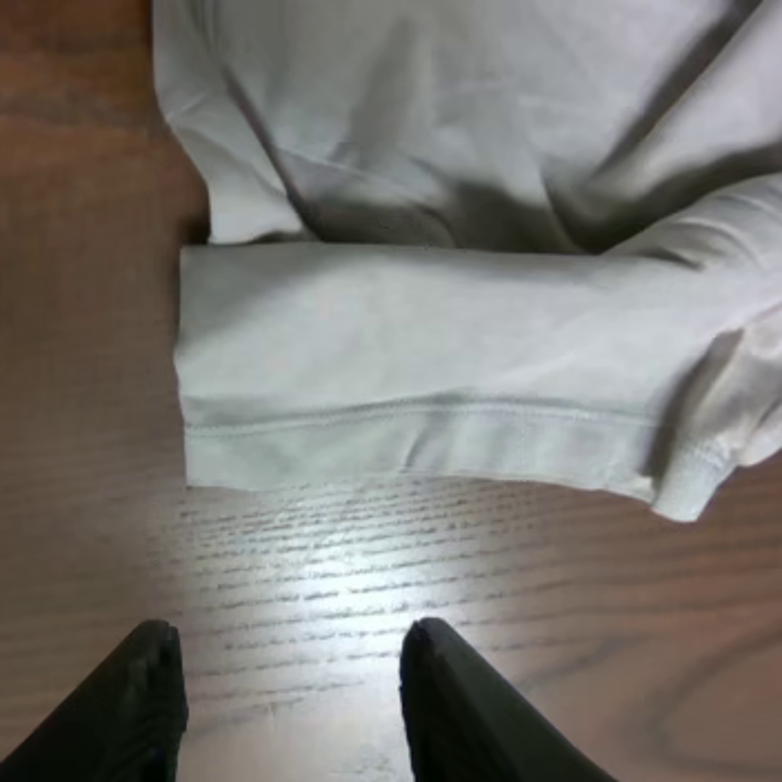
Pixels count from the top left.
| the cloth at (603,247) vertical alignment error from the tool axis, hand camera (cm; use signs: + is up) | +2 |
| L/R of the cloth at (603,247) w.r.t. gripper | right |
